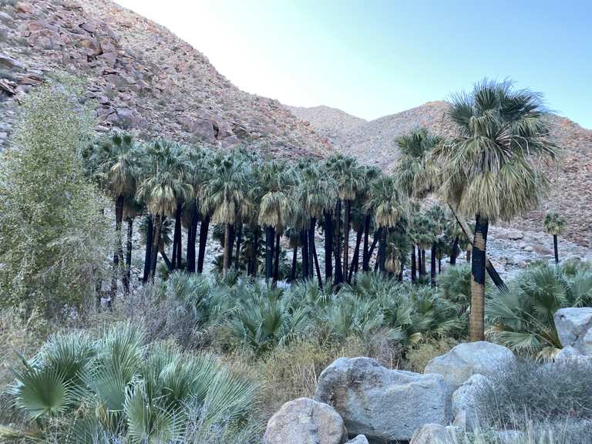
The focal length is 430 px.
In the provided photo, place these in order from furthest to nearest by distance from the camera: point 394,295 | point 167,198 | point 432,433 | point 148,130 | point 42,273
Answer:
1. point 148,130
2. point 167,198
3. point 394,295
4. point 42,273
5. point 432,433

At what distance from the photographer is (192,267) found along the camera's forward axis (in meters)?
27.0

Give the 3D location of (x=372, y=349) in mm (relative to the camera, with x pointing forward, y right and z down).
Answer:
(10594, 1882, 3131)

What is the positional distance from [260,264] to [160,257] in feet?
29.0

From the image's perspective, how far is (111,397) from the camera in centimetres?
470

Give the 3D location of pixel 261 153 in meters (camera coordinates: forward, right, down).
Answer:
(59.97, -4.77, -9.59)

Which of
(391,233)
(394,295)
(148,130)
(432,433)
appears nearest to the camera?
(432,433)

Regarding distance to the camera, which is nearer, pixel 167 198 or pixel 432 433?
pixel 432 433

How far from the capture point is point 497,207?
37.6 ft

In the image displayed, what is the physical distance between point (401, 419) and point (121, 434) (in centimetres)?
355

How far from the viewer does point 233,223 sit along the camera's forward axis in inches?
1000

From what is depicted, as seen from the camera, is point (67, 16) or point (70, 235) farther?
point (67, 16)

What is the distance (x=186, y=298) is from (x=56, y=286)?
3.47 meters

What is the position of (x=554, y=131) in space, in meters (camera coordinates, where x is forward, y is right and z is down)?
(12.05, 7.22, -2.53)

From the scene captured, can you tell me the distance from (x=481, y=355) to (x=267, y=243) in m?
19.5

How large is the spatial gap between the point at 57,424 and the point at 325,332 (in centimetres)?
764

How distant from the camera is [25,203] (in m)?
10.5

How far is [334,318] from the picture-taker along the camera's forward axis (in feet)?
38.5

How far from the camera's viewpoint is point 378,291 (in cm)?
1834

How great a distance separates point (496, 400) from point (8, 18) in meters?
63.6

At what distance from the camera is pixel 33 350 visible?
778 cm

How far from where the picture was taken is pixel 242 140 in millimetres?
62500

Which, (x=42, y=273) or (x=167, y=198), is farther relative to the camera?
(x=167, y=198)
